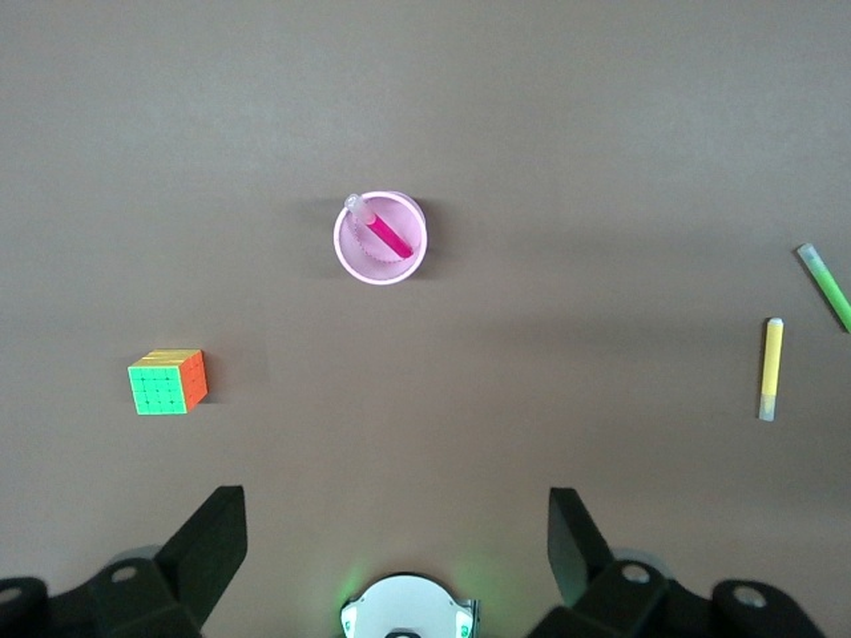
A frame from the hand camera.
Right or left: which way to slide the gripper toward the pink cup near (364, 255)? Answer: left
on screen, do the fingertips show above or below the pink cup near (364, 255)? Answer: below
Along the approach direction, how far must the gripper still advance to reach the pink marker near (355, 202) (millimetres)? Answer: roughly 332 mm
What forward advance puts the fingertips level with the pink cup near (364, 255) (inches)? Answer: roughly 16.6 in
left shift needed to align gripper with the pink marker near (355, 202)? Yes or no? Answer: yes
